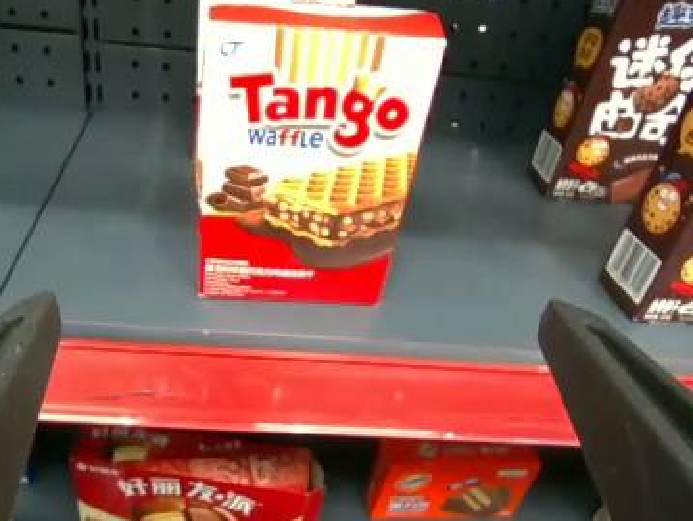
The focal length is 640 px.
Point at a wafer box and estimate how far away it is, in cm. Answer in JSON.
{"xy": [321, 83], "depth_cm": 25.7}
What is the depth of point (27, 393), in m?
0.105
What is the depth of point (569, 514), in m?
0.709
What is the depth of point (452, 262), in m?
0.378
